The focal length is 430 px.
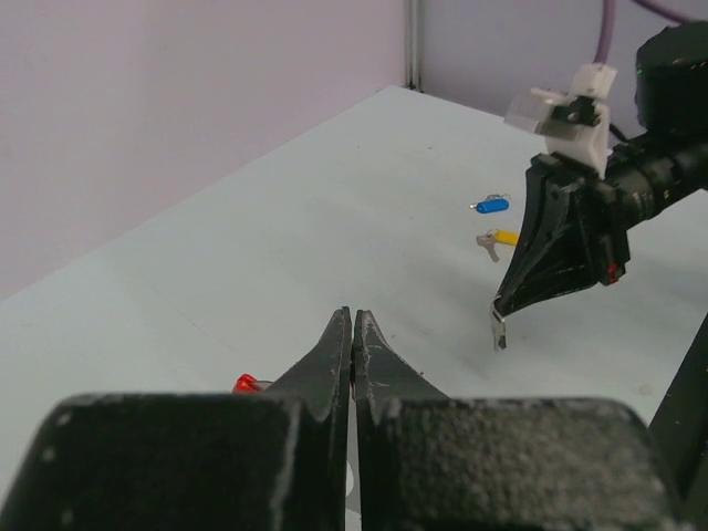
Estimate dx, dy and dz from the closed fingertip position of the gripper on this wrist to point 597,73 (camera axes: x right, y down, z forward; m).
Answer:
(0.153, -0.140, 0.119)

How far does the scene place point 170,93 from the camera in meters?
0.642

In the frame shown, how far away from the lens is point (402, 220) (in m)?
0.644

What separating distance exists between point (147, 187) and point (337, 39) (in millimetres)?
446

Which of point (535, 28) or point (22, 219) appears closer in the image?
point (22, 219)

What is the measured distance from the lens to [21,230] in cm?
58.6

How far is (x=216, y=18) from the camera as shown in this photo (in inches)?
25.19

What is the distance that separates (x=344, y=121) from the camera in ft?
2.872

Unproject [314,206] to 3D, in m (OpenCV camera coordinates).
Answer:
(-0.069, -0.099, 0.689)

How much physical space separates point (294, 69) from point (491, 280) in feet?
1.721

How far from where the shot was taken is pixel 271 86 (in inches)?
29.92

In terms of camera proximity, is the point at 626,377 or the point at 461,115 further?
the point at 461,115

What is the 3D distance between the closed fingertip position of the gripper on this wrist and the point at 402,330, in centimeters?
36.4

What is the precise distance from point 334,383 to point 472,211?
59.2 centimetres

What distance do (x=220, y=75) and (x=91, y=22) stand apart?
18.8 cm

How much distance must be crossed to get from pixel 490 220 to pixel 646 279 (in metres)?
0.207

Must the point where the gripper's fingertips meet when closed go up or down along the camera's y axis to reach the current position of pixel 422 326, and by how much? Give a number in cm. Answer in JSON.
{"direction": "down", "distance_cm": 5.0}

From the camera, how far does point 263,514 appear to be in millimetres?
31

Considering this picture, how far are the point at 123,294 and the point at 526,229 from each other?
1.721 feet

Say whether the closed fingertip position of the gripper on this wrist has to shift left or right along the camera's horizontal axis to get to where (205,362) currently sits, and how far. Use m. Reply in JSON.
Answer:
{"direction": "left", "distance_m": 0.177}

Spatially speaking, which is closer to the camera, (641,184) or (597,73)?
(597,73)

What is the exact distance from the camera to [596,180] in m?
0.306

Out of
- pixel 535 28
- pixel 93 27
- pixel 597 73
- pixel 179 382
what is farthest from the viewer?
pixel 535 28

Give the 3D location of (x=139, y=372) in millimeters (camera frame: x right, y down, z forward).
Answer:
(-256, 121, 503)

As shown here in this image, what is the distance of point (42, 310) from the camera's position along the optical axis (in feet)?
1.925

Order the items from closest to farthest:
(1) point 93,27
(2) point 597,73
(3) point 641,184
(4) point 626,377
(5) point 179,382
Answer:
1. (2) point 597,73
2. (3) point 641,184
3. (4) point 626,377
4. (5) point 179,382
5. (1) point 93,27

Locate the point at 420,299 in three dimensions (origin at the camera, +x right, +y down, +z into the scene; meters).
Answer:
(0.078, 0.038, 0.535)
